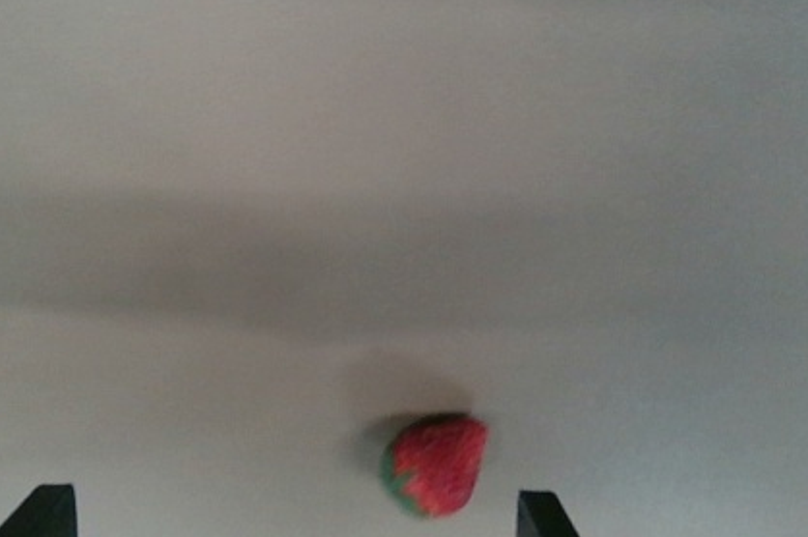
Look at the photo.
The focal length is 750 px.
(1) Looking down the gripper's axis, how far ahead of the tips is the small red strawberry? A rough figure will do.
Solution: 8 cm
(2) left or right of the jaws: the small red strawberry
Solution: right
